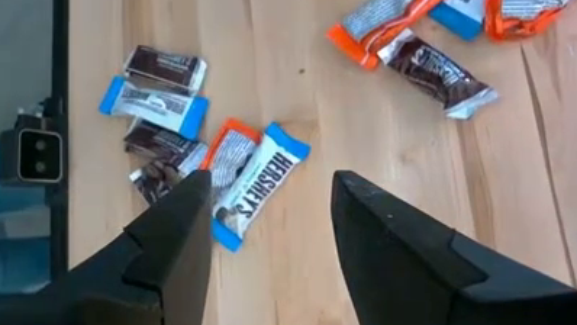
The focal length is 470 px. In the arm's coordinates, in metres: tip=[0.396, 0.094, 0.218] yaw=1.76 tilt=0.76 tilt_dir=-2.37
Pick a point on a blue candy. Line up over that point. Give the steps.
Blue candy: at (257, 182)
Where the gripper would land: (414, 223)
Offset right in the picture ≈ -0.098 m
Offset up in the picture ≈ 0.029 m
Picture right, in the arm's axes = (cos(yaw), sin(yaw)) = (cos(1.76), sin(1.76)) = (-0.188, 0.982)
Picture up, in the arm's axes = (-sin(yaw), cos(yaw)) = (-0.982, -0.188)
Move = offset right × picture right + offset up × picture up = -0.098 × (-0.188, 0.982) + 0.029 × (-0.982, -0.188) = (-0.010, -0.102) m
New position = tip + move = (0.396, 0.094) + (-0.010, -0.102) = (0.386, -0.008) m
Distance to move = √((-0.010)² + (-0.102)²) = 0.102 m
Lined up already (within 0.02 m)? 0.102 ≥ 0.02, so no
